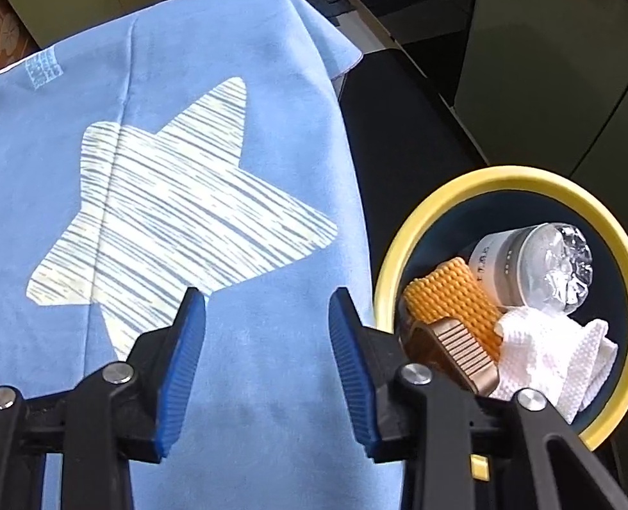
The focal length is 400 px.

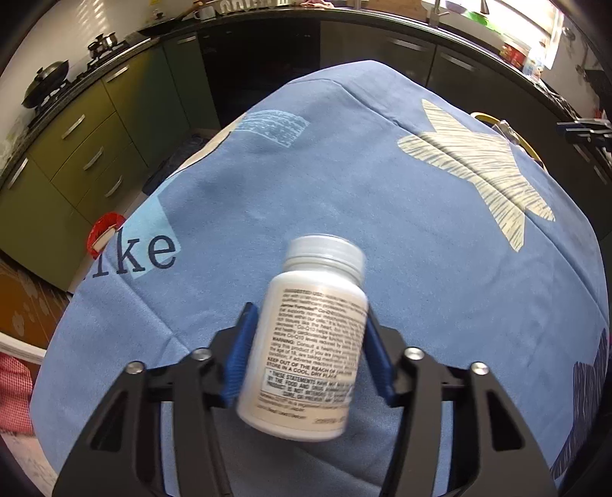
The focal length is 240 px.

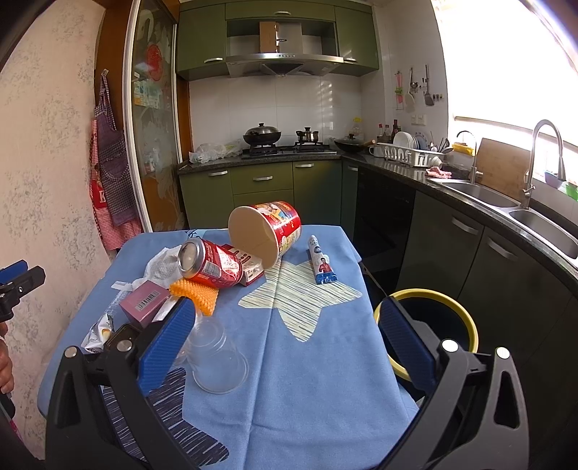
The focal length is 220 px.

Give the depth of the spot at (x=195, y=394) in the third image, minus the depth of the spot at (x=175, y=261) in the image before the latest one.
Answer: 82 mm
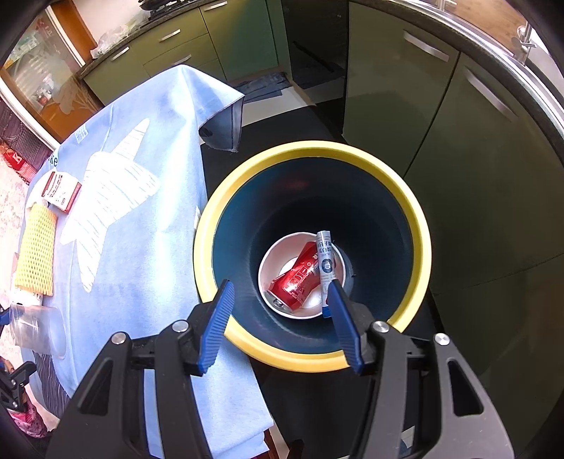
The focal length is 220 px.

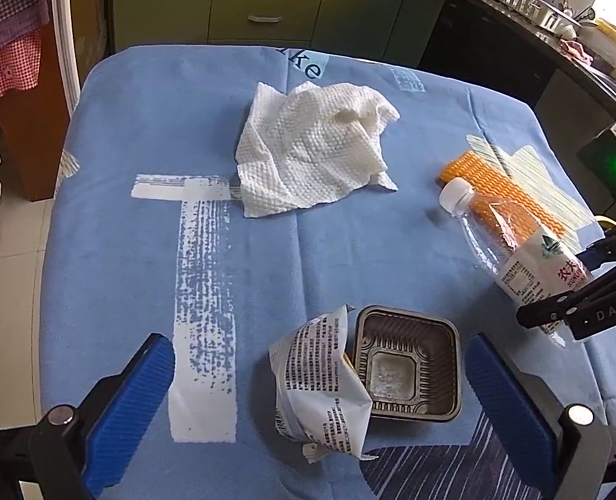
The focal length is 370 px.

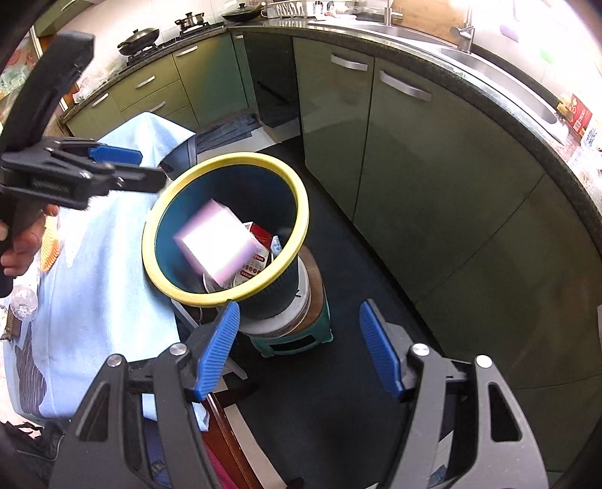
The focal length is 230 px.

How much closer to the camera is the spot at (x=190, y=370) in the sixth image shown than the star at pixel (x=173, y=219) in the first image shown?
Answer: 168 mm
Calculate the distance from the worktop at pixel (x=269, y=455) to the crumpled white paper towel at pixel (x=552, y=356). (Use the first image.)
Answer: 191 mm
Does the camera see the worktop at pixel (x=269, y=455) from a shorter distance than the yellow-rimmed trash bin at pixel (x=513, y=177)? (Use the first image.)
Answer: Yes
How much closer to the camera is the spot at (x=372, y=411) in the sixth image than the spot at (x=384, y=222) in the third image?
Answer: 538 mm
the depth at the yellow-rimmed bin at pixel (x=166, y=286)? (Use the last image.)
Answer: 230 mm
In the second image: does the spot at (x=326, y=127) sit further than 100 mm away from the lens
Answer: Yes
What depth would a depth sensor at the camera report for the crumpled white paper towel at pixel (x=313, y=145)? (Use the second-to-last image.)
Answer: 305 mm
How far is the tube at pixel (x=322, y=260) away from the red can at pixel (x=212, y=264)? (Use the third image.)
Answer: 214 mm
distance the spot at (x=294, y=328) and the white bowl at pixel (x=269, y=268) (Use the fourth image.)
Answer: 99 mm
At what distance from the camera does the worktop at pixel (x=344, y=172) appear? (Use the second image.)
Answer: 168 mm
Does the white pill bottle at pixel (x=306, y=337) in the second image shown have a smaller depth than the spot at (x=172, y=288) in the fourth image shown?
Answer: Yes
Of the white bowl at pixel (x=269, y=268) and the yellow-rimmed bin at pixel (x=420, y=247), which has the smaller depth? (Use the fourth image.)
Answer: The yellow-rimmed bin
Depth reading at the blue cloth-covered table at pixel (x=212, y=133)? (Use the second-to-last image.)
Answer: 321 mm
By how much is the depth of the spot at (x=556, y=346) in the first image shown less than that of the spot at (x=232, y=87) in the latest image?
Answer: 1067 mm
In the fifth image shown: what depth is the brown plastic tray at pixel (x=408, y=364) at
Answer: 225 mm
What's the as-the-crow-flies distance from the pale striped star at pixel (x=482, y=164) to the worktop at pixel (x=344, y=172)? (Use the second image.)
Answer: 170 mm
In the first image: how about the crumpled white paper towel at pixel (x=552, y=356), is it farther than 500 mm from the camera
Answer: No
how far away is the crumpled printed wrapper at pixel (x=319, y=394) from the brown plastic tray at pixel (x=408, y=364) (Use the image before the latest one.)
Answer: 82 mm
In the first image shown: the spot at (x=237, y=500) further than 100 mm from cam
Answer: Yes
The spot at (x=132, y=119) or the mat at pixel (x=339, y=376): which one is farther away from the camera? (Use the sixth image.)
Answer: The mat at pixel (x=339, y=376)
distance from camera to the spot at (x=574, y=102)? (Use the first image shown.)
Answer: 550 mm
